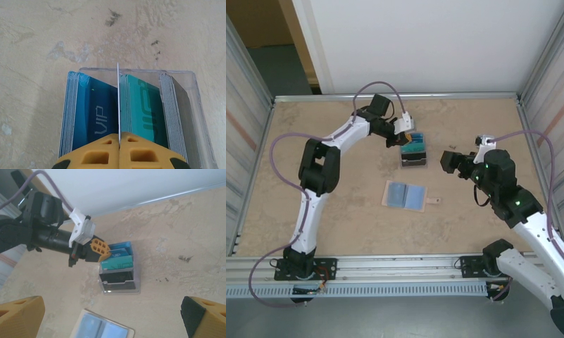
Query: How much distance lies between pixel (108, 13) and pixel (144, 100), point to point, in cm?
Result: about 16.7 centimeters
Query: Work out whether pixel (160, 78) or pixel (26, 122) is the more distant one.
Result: pixel (26, 122)
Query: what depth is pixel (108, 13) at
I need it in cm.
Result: about 23.9 centimeters
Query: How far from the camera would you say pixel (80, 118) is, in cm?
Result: about 10.6 centimeters
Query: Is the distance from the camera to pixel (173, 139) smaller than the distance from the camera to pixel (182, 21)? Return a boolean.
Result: true
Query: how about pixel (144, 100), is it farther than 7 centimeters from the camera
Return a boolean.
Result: true
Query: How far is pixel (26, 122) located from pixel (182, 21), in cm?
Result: about 24.1 centimeters
